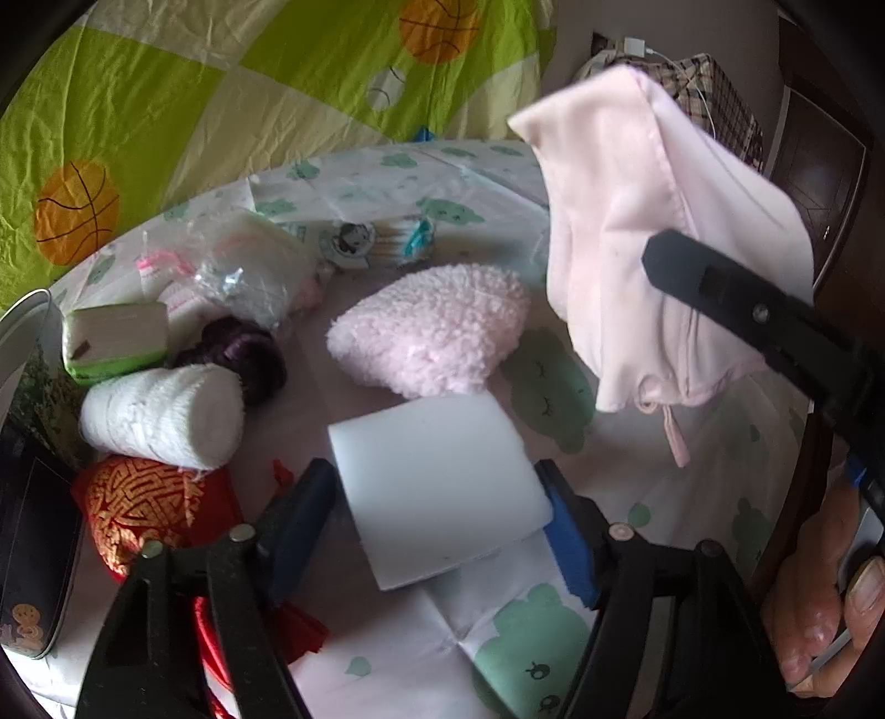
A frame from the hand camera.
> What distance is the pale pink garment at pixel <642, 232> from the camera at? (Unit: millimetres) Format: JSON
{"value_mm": 75}
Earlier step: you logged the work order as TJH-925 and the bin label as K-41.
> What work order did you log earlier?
The work order I logged was TJH-925.
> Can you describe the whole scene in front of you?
My gripper jaws are around a white block above a table with a pale, green-patterned cover. Soft items, a red and gold pouch and some small packages lie around it, and another gripper at the right holds up a pale pink cloth item. Behind the table hangs a green and white fabric printed with balls.
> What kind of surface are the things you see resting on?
A table with a pale, green-patterned cover
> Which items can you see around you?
White block, fluffy pink item, pale pink cloth, white roll, red pouch, dark scrunched item, plastic bag
